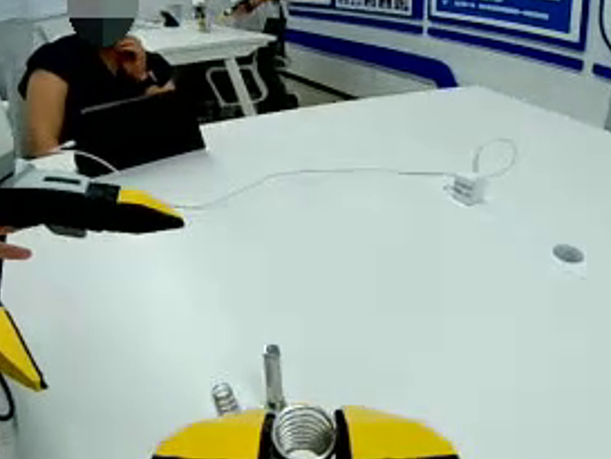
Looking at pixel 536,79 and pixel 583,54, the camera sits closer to pixel 583,54.
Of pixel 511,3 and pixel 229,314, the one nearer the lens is pixel 229,314.
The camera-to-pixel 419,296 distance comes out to 1.5 feet.
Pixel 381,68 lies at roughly 11.2 feet from the camera.
